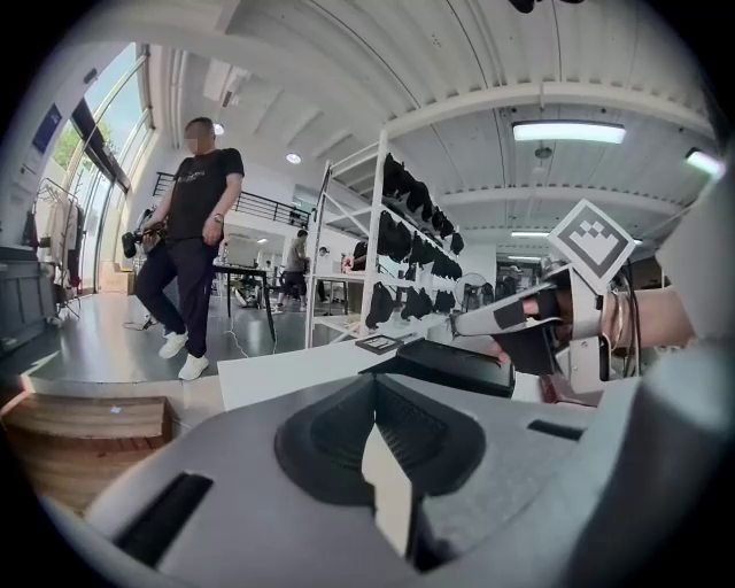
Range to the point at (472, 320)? roughly 16.3 cm
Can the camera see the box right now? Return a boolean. true
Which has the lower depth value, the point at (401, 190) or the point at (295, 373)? the point at (295, 373)
